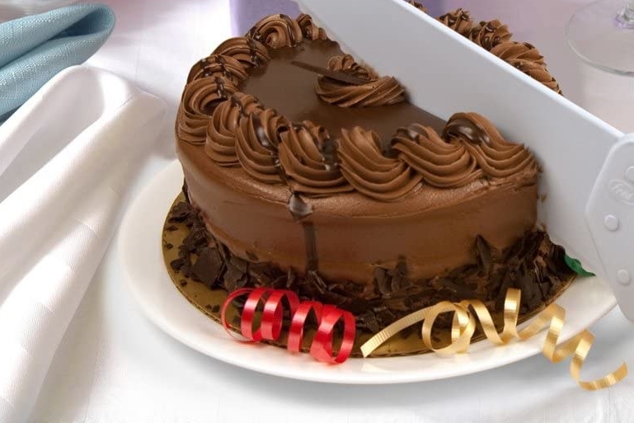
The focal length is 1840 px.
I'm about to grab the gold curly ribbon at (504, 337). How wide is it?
2.8cm.
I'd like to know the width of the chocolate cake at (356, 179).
21.4cm.
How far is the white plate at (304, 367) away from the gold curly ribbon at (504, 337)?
10.4cm.
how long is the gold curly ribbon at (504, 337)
13.1cm.
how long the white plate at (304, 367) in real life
24.7cm.
